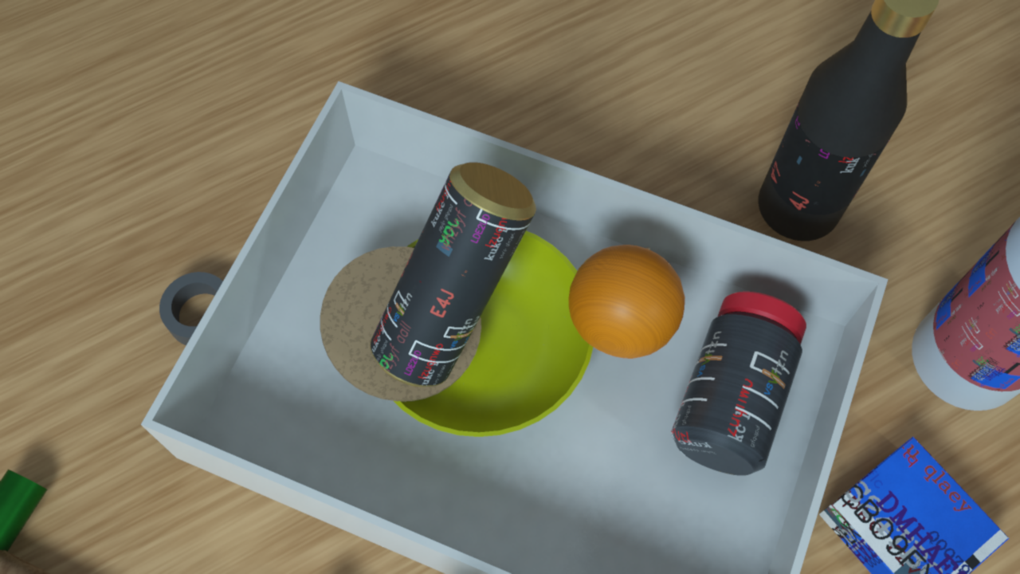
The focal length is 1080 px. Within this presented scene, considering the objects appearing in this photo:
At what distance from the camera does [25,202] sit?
0.77 meters

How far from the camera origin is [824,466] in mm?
620

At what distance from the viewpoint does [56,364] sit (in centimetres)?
72.3

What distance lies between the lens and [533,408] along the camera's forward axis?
2.257ft

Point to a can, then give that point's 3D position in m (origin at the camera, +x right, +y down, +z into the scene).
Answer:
(452,273), at (-0.032, -0.007, 0.603)

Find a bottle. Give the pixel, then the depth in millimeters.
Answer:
(842, 123), 633 millimeters

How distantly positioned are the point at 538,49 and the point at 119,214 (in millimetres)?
334

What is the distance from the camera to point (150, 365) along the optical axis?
28.46 inches

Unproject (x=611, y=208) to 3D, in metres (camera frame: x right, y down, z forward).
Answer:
(0.068, -0.053, 0.720)

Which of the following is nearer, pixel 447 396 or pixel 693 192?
pixel 447 396

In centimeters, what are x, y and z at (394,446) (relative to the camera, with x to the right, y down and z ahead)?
(-7.5, 10.3, 69.8)

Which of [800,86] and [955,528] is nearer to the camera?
[955,528]

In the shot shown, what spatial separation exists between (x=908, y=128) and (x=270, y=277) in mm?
478

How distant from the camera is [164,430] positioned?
62.7cm

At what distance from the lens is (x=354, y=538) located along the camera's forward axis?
677 mm

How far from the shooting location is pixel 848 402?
0.64 meters

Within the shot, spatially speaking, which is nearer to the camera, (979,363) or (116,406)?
(979,363)

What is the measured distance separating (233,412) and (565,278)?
23.6 cm

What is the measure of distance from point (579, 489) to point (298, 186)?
0.889 feet
